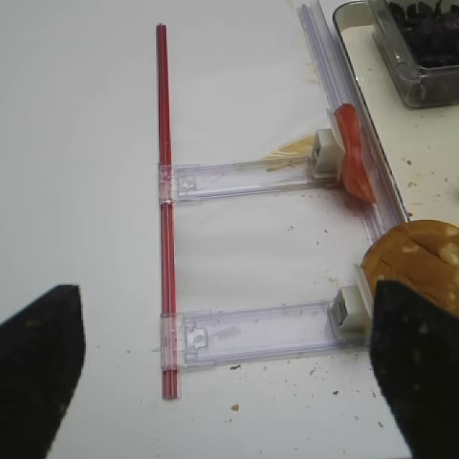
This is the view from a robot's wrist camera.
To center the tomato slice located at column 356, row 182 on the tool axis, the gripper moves 10.3 cm right and 4.4 cm down.
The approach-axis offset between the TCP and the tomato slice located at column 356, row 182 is 24.1 cm.
